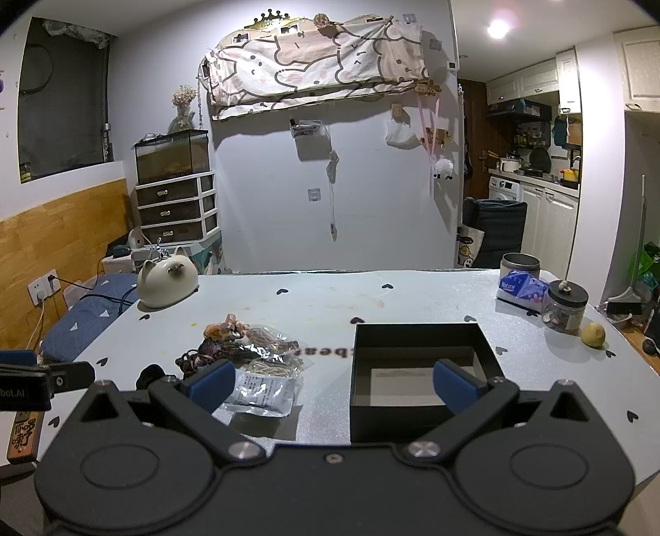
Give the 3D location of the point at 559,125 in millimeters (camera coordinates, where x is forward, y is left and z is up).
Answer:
(2044, -2136, 1542)

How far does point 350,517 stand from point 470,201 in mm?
1540

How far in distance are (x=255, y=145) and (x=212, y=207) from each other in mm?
344

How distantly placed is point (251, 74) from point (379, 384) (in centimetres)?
131.6

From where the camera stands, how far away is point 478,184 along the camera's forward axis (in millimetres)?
3108

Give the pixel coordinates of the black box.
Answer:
(421, 367)

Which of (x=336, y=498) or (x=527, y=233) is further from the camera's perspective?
(x=527, y=233)

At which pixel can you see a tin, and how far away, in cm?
(520,264), 68.9 cm

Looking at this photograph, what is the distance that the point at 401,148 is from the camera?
1221 mm

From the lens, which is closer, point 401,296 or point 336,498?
point 336,498

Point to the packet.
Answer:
(264, 392)

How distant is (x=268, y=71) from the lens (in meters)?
1.064

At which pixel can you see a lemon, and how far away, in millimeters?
[594,334], 436 millimeters

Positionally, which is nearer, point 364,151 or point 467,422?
point 467,422

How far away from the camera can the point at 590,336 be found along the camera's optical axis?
0.442 m

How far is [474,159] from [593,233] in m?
1.948

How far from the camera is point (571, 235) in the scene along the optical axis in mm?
1687

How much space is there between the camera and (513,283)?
2.019 ft

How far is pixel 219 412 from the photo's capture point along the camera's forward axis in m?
0.390

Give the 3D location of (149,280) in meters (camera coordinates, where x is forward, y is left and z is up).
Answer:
(0.651, 0.455, 0.014)

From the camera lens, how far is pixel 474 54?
1856 millimetres
